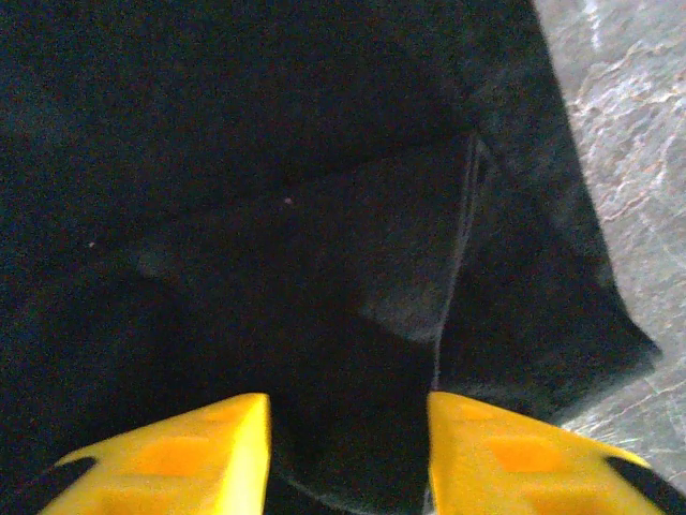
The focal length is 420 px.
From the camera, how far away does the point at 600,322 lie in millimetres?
101

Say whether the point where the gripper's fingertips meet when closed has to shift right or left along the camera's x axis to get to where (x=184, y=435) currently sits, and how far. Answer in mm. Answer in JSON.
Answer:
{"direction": "left", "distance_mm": 28}

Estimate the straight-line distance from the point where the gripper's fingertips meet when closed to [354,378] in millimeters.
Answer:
7

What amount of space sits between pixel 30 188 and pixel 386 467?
100mm

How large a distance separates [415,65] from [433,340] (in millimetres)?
61

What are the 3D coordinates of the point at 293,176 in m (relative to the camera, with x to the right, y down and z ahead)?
(-0.012, -0.017, 0.093)

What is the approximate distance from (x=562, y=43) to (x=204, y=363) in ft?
0.35

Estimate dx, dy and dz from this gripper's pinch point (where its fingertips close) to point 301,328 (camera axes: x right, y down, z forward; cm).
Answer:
(-1.1, -1.8, 0.1)

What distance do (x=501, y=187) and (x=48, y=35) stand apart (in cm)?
10.1

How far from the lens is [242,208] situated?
0.09 m

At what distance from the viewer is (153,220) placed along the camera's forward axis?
93 mm

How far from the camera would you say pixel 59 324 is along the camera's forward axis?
93 millimetres

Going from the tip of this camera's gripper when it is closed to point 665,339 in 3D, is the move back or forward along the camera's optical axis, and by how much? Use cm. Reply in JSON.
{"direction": "forward", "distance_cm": 1.9}

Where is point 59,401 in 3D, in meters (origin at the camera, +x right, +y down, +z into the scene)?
(-0.063, 0.032, 0.091)

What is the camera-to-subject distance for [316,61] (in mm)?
89

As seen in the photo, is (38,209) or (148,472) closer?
(148,472)

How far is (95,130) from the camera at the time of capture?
0.09m

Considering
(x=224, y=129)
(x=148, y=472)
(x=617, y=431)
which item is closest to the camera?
(x=148, y=472)

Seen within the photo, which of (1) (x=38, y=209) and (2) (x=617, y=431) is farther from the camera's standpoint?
(2) (x=617, y=431)

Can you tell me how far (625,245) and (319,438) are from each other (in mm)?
89

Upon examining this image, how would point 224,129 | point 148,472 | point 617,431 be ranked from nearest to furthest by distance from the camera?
point 148,472
point 224,129
point 617,431

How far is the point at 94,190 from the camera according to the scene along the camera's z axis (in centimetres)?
9.1

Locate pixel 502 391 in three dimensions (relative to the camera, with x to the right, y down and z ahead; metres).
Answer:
(0.037, 0.032, 0.099)

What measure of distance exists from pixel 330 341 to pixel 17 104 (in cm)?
8.3

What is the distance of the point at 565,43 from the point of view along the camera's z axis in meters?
0.09

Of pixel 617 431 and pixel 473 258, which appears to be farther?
pixel 617 431

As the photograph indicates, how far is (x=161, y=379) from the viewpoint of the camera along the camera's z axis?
3.72 inches
